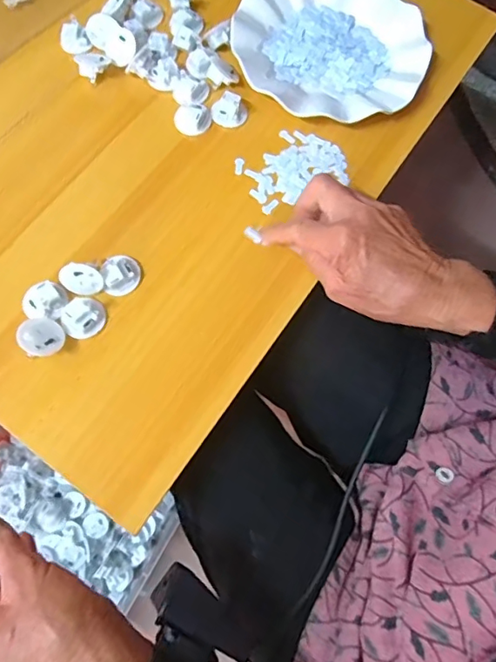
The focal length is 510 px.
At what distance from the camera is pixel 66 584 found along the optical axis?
33.1cm

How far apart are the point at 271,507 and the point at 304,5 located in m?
0.48

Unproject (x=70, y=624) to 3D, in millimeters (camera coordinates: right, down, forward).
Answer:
(-102, 165, 313)

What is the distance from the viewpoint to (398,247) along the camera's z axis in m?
0.35

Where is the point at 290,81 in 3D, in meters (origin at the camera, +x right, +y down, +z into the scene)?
(0.040, -0.237, 0.463)

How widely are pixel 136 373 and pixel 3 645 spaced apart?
0.582 feet

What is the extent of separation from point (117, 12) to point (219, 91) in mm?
129

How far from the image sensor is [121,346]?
1.311 ft

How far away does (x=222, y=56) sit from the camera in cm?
47.3

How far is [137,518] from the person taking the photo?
1.189 ft

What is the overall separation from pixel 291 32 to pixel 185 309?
0.30 m

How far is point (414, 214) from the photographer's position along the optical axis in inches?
40.45

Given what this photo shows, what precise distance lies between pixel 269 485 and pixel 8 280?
0.27 metres

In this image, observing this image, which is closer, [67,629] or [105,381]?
[67,629]

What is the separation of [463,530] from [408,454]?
0.07 meters

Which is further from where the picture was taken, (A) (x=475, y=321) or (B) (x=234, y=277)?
(B) (x=234, y=277)

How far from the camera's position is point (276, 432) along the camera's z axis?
1.605 feet

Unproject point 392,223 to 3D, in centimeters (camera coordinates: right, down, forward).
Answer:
(10.2, -7.8, 36.1)

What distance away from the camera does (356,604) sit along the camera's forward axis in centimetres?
40.3

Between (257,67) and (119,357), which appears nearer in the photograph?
(119,357)

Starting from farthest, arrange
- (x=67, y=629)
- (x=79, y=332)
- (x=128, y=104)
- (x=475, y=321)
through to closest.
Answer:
(x=128, y=104), (x=79, y=332), (x=475, y=321), (x=67, y=629)

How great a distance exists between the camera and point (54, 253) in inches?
15.96

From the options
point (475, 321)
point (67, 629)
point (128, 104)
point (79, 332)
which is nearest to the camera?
point (67, 629)
